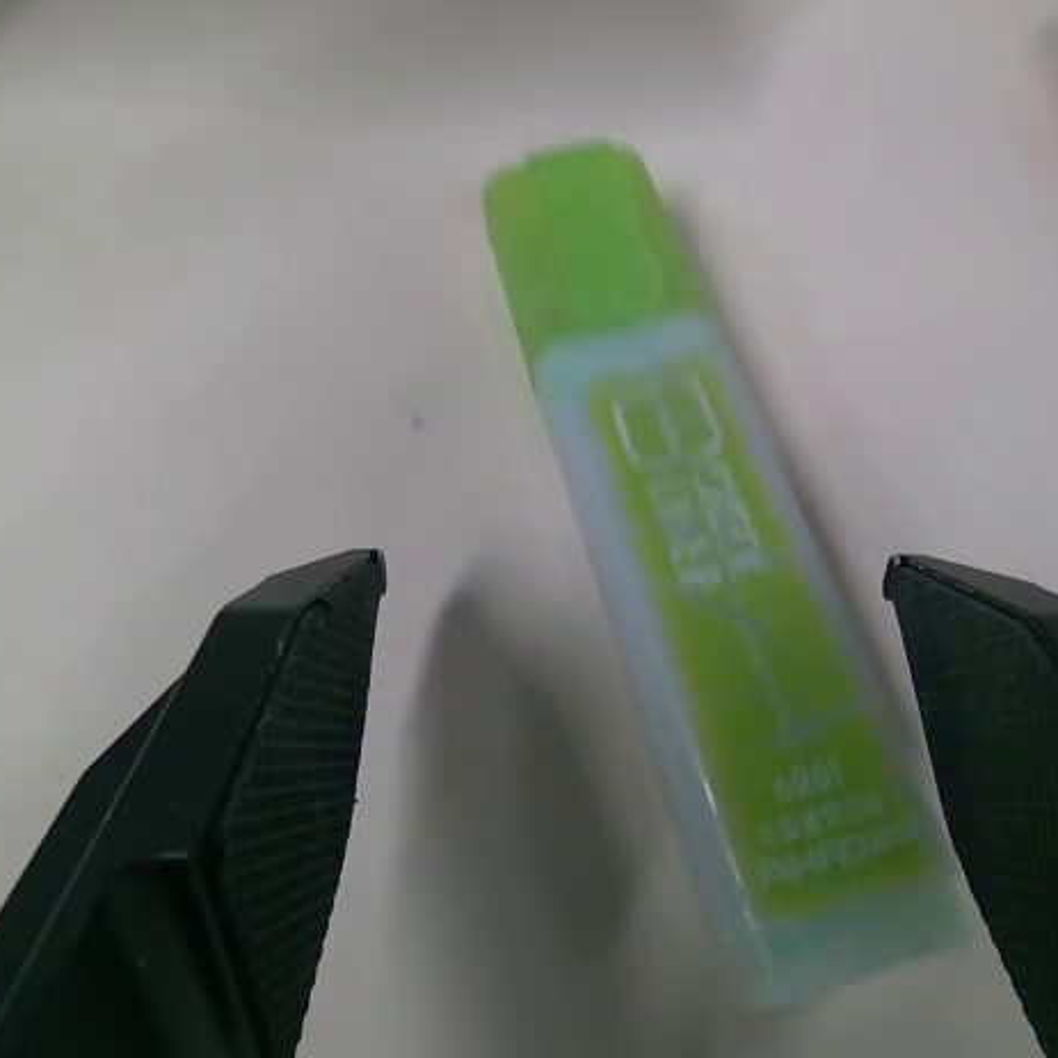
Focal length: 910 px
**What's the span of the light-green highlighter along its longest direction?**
11.2 cm

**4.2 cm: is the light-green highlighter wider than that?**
nope

